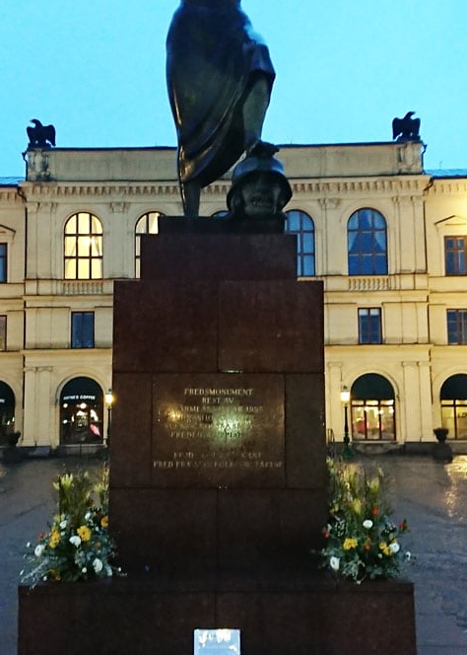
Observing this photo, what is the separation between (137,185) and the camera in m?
39.1

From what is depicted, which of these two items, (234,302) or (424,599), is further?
(424,599)

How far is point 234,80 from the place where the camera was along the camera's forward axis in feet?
22.8

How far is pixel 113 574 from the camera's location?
5813mm

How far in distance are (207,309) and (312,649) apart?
99.7 inches

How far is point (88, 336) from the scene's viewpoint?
39235 millimetres

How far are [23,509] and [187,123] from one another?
1410 centimetres

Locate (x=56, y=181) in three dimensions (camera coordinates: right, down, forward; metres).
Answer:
(-8.74, -7.23, 39.21)

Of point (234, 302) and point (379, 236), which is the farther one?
point (379, 236)

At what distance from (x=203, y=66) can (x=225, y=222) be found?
4.69 ft

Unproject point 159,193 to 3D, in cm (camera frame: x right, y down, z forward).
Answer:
(-368, -661, 3940)

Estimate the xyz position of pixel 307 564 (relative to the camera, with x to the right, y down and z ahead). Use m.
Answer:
(0.54, 1.73, 6.02)

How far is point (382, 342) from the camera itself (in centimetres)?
3913

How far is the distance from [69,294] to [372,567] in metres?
34.9

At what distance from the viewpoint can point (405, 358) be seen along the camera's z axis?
39.0 metres

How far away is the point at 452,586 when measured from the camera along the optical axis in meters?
10.4

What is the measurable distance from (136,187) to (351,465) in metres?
33.7

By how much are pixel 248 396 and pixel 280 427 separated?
0.34 m

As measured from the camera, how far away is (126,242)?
39273 millimetres

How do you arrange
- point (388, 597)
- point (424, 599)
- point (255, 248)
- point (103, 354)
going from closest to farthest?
point (388, 597) < point (255, 248) < point (424, 599) < point (103, 354)

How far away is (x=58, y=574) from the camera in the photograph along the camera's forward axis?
5645mm

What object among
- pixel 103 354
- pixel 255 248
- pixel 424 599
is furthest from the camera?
pixel 103 354
